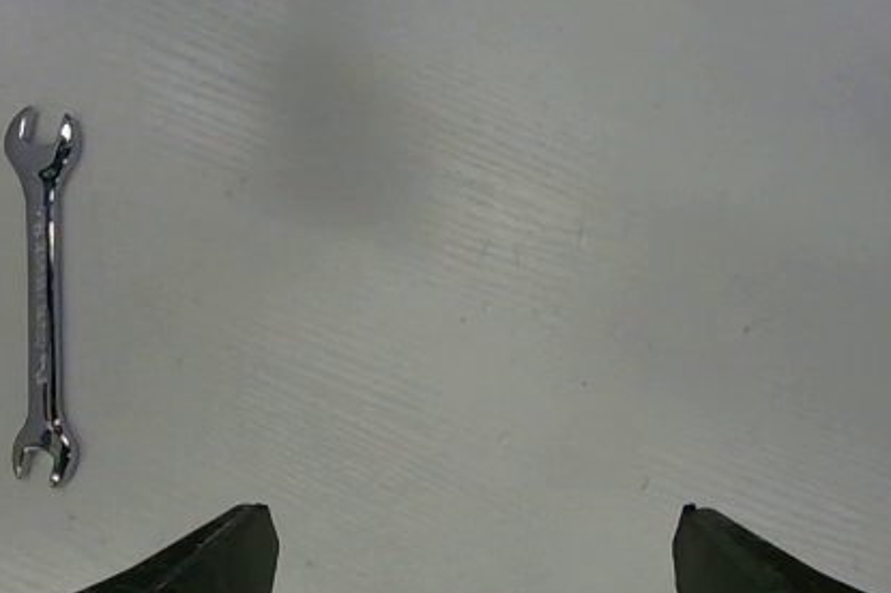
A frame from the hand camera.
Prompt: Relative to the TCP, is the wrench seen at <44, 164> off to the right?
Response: No.

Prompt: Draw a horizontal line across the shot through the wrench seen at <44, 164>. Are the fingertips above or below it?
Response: Below.

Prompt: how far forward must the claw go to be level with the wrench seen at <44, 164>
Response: 0.208 metres.

